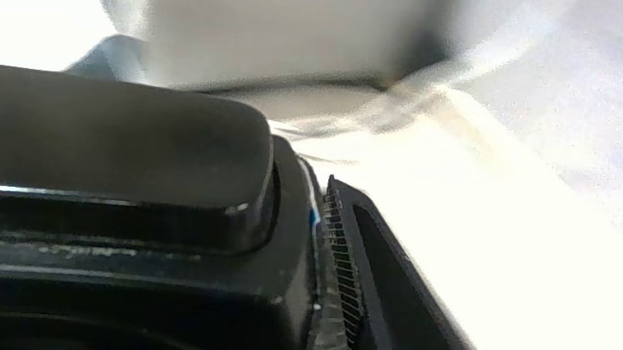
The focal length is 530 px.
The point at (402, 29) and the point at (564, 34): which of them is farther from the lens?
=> the point at (402, 29)
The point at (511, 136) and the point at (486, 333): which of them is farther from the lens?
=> the point at (511, 136)
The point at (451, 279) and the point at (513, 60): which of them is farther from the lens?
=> the point at (513, 60)
